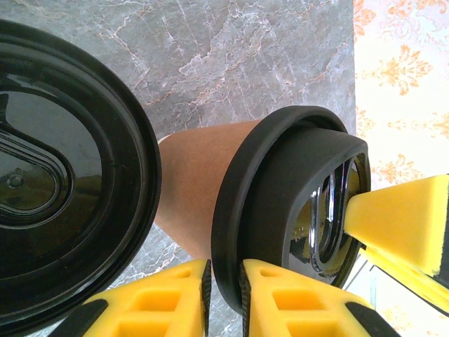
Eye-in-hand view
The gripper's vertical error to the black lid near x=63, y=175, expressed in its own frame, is 26 mm up.
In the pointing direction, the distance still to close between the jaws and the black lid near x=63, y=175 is 19 mm.
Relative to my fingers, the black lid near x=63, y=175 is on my left.
